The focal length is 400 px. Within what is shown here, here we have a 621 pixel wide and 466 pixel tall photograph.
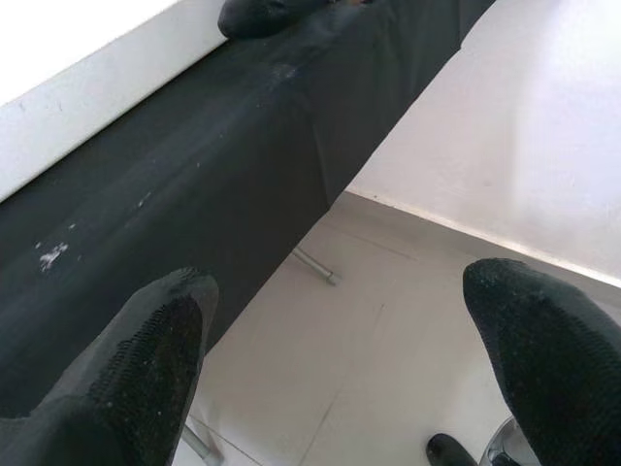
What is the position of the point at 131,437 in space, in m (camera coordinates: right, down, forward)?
(-0.028, 0.031, 0.060)

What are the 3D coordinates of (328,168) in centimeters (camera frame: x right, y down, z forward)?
(1.0, -4.7, 29.2)

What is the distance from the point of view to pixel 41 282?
0.169m

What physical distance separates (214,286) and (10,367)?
0.118 meters

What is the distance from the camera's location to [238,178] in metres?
0.224

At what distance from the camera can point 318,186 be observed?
29.0 centimetres

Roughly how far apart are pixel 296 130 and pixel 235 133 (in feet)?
0.150

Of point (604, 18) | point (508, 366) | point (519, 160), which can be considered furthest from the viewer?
point (519, 160)

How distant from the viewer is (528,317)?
7.6 cm

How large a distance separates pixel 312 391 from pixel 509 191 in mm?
586

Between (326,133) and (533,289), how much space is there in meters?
0.216

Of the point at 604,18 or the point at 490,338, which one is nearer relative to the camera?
the point at 490,338

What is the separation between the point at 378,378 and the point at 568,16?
2.317 ft

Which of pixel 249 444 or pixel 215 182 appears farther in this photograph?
pixel 249 444

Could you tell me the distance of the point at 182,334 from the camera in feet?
0.256

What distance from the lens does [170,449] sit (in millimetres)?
72

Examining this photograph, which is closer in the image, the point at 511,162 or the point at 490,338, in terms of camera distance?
the point at 490,338

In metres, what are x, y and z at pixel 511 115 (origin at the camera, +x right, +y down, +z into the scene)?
(0.343, -0.206, 0.691)

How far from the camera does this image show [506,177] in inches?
31.40

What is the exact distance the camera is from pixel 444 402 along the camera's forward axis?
2.657ft

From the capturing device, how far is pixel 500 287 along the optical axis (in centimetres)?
8.6

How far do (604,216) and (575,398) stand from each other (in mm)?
858

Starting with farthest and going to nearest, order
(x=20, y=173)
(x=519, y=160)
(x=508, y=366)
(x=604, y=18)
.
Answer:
1. (x=519, y=160)
2. (x=604, y=18)
3. (x=20, y=173)
4. (x=508, y=366)
